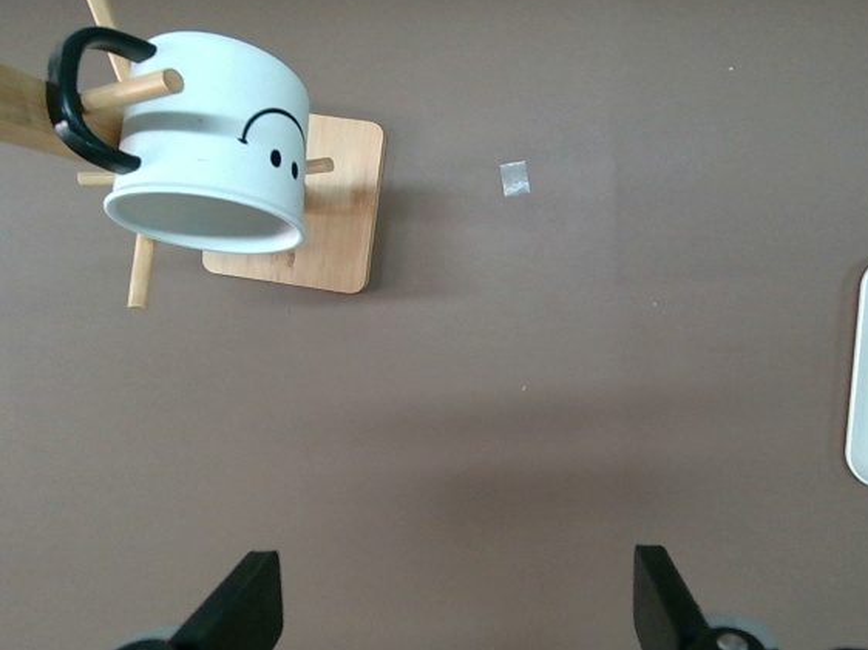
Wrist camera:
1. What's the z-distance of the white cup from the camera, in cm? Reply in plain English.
The camera is 27.3 cm from the white cup.
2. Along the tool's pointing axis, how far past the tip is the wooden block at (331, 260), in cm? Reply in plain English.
40.9 cm in the pointing direction.
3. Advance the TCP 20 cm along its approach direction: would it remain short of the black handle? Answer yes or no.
No.
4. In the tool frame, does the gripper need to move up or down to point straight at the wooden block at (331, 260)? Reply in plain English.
It's up.
